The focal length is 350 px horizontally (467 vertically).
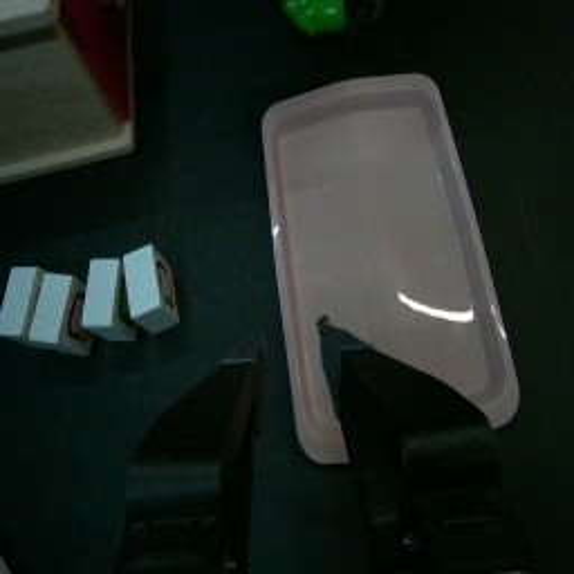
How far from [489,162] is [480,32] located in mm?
99

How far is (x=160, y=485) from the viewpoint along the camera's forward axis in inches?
2.72

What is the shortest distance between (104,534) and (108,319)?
0.109m

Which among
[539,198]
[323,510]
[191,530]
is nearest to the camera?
[191,530]

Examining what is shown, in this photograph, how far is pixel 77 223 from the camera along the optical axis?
289 mm

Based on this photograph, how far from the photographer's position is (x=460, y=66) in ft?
0.985

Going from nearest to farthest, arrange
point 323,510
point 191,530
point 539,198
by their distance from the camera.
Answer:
point 191,530 < point 323,510 < point 539,198

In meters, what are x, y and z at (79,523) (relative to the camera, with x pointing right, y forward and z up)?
(-0.141, 0.235, -0.119)

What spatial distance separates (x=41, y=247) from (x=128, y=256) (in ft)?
0.343

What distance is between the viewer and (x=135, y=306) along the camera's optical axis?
23.1 cm

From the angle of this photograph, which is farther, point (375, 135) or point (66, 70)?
point (375, 135)

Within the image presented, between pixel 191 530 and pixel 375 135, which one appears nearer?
pixel 191 530

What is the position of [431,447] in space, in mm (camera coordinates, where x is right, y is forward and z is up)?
(30, 72, -24)

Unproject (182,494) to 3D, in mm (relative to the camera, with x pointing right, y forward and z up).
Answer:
(-21, 69, -30)

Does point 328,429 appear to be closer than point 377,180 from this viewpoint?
Yes

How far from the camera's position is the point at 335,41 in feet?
1.031

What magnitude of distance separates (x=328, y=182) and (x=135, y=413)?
7.67 inches

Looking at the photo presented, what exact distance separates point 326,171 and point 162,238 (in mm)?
137

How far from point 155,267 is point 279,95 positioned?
0.515 ft

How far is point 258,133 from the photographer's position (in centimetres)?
29.7

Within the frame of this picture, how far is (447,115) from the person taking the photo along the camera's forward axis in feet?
0.952

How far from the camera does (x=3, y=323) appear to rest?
0.233 metres

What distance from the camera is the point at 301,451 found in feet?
0.782
